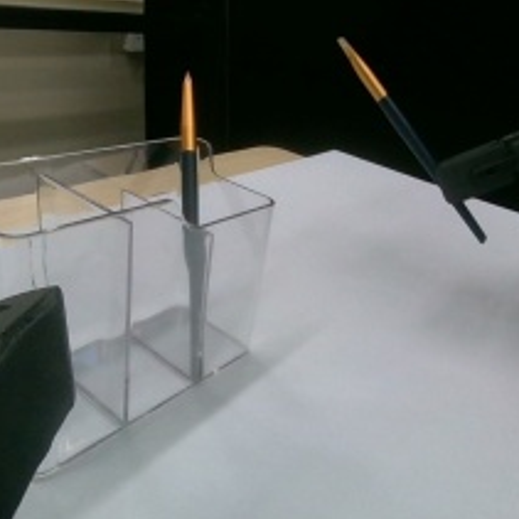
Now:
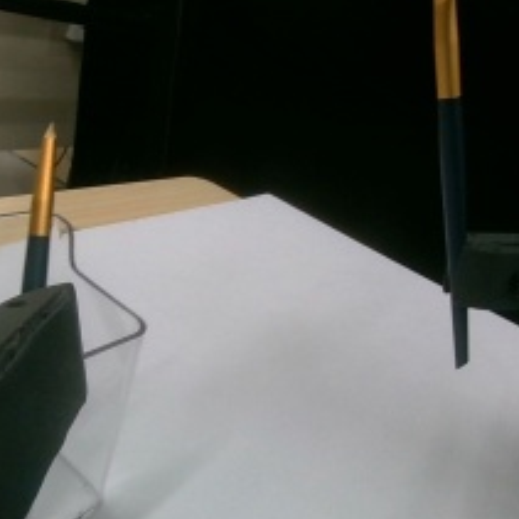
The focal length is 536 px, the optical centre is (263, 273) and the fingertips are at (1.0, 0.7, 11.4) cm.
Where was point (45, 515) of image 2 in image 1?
[211, 357]
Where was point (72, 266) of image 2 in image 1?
[213, 172]
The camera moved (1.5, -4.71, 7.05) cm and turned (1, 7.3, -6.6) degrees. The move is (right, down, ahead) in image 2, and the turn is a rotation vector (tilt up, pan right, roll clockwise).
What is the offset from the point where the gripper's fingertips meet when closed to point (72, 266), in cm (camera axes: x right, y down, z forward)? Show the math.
Match in image 1: (213, 172)
Lens distortion: small
Without the rotation = (213, 172) rotated by (-1, -7.3, 6.6) degrees = (155, 171)
Disparity in y = 171 - 266 = -95 px
Pixels from centre = 171 - 273 = -102 px
Depth = (focal length · move down - pixels from centre · move ahead) / disparity = (536 · (-4.71) - (-102) · 7.05) / (-95) = (-2524.56 - (-719.1)) / (-95) = -1805.46 / (-95) = 19.0 cm
Right of the camera = (x - centre x) · depth / focal length = (72 - 263) · 19.0 / 536 = -6.8 cm
Down from the camera = (y - centre y) · depth / focal length = (266 - 273) · 19.0 / 536 = -0.2 cm
Offset = (right, down, depth) - fingertips = (-6.8, -0.2, 19.0) - (1.0, 0.7, 11.4) = (-7.8, -0.9, 7.6) cm
Would the fingertips close on that exact spot? no
